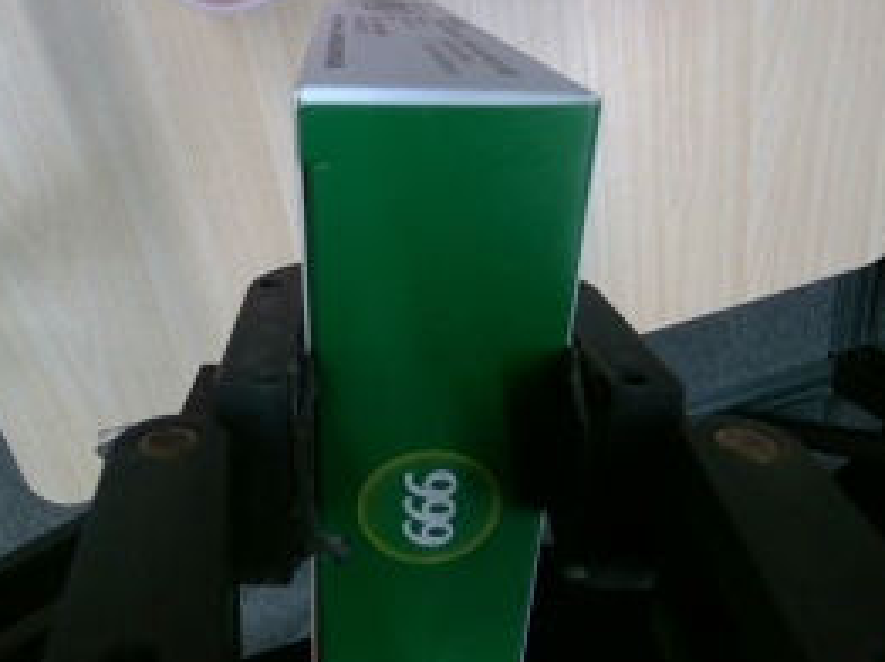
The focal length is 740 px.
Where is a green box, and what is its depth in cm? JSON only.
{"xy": [447, 126], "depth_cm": 7.2}
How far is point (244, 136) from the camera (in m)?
0.384
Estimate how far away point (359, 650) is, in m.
0.097
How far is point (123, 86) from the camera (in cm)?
36.2
